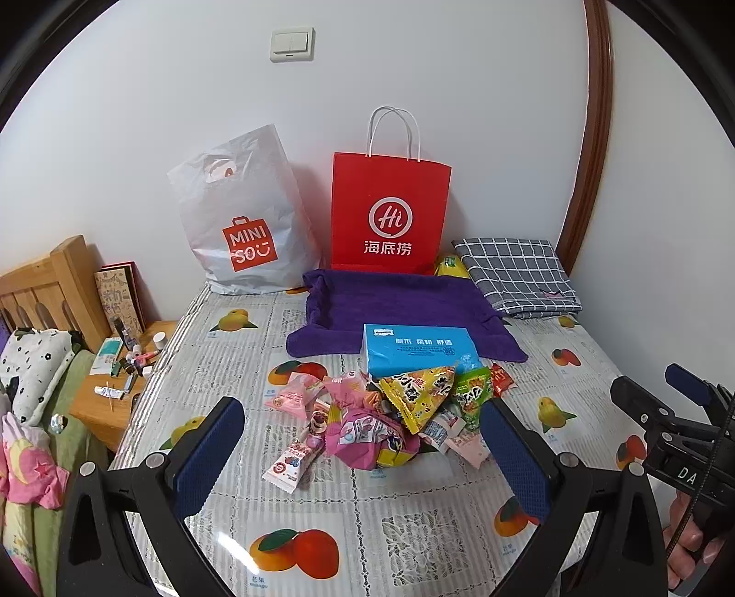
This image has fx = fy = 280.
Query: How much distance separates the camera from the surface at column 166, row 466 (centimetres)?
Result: 5.9 centimetres
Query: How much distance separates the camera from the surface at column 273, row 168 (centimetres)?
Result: 40.0 centimetres
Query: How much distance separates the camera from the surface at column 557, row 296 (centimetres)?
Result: 59.0 centimetres
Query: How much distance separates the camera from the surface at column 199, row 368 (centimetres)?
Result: 36.8 centimetres
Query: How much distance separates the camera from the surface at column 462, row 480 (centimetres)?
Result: 26.1 centimetres
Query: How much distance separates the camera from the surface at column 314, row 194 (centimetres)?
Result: 57.0 centimetres
